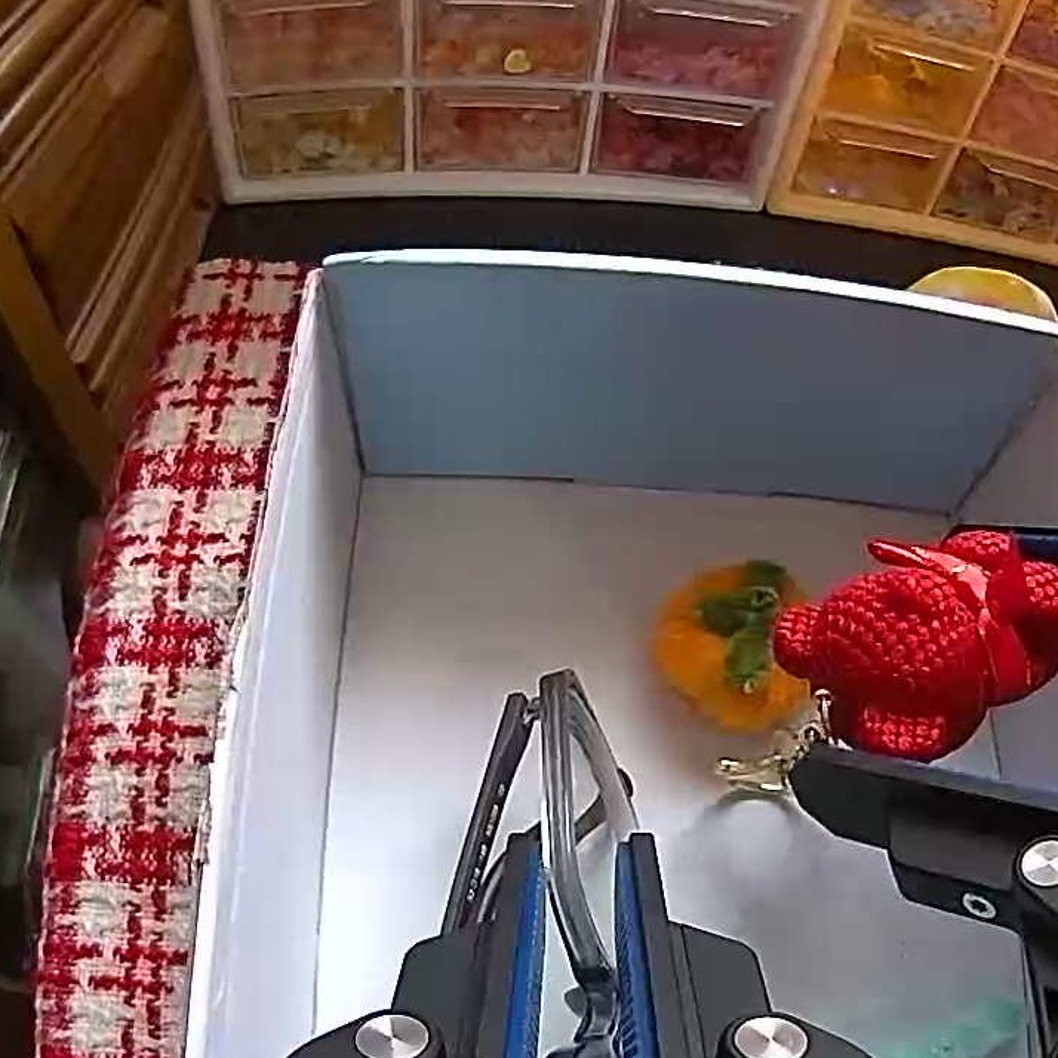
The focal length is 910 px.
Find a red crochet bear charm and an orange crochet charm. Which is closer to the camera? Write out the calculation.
Red crochet bear charm: pixel (931, 639), depth ~ 13.0 cm
Orange crochet charm: pixel (716, 639), depth ~ 18.3 cm
Comparison: 13.0 < 18.3
Closer: red crochet bear charm
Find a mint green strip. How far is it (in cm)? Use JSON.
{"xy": [946, 1039], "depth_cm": 16.7}
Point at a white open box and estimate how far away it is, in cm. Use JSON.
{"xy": [694, 365], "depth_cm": 17.9}
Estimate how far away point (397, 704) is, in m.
0.189
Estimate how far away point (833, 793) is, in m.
0.132
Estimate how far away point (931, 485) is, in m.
0.213
